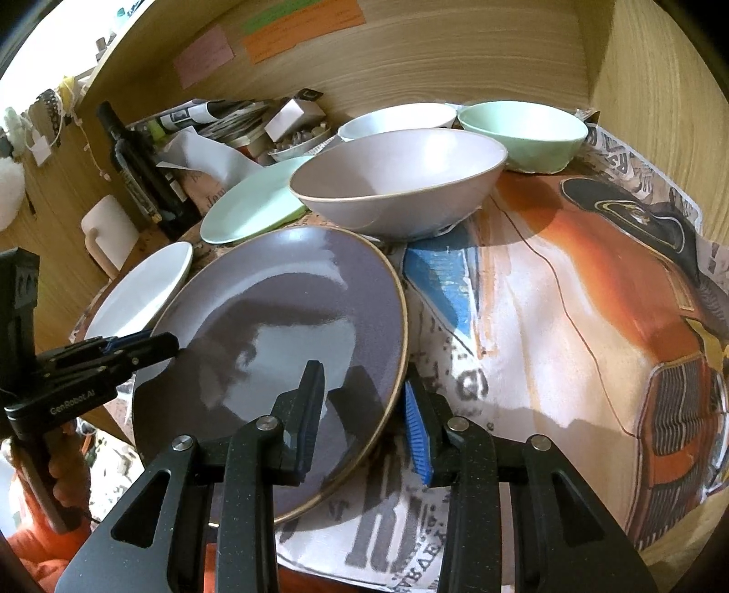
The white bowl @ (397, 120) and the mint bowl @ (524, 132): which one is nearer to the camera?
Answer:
mint bowl
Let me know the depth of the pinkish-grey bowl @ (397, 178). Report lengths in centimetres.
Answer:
23.6
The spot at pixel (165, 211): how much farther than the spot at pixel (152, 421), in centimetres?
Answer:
21.6
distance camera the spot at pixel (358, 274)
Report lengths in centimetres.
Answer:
15.4
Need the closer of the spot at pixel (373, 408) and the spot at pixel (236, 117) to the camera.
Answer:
spot at pixel (373, 408)
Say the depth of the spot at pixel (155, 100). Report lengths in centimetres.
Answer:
36.9
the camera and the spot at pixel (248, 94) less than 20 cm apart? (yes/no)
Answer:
No
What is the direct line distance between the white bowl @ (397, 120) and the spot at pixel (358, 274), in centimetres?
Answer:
29.2
